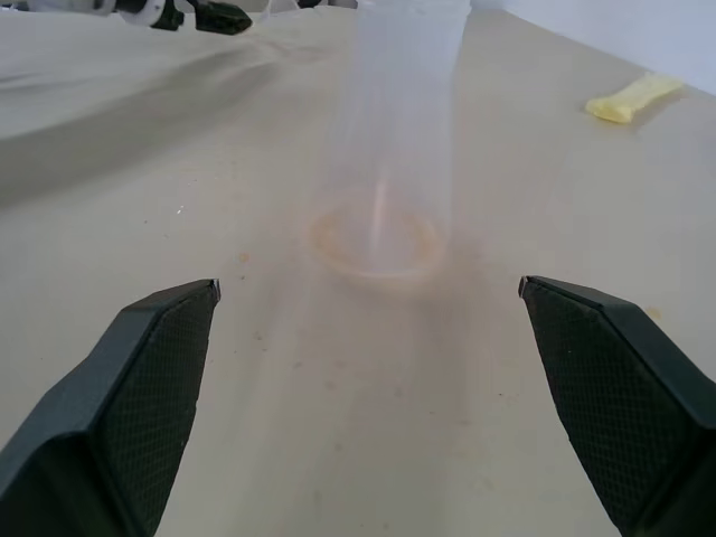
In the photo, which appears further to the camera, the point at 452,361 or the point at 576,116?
the point at 576,116

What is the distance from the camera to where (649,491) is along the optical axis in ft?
0.20

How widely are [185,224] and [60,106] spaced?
202mm

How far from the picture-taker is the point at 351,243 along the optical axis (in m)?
0.27

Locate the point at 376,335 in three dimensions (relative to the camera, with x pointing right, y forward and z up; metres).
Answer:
(0.012, 0.212, -0.032)

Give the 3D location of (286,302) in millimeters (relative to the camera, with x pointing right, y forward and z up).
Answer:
(-33, 222, -17)

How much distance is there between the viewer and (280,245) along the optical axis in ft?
0.84

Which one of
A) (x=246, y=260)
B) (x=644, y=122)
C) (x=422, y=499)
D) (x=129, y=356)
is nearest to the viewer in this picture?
(x=129, y=356)

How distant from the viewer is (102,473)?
0.187 ft

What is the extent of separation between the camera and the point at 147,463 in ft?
0.22

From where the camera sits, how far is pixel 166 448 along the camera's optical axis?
7.2 centimetres

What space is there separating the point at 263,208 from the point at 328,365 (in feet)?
0.42

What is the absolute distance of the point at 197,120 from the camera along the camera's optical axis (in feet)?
1.20

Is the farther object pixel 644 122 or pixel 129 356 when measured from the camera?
pixel 644 122

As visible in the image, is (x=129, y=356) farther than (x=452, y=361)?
No

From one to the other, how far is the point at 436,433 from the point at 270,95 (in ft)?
1.17

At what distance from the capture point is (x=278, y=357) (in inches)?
7.67

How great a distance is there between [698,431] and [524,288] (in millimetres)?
51

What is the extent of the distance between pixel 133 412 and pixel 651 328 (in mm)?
80

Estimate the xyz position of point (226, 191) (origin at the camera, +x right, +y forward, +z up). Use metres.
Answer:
(-0.083, 0.291, 0.051)

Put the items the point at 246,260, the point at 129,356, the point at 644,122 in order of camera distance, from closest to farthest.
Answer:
the point at 129,356 < the point at 246,260 < the point at 644,122

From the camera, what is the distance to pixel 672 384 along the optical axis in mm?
60

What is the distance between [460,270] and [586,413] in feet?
0.61
